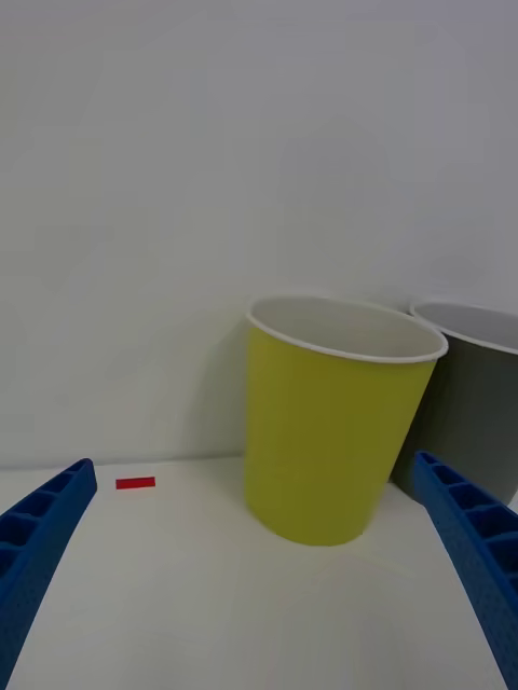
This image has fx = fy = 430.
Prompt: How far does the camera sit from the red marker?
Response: Approximately 50.3 cm

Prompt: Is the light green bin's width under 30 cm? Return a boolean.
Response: True

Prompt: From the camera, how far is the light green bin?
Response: Approximately 38.6 cm

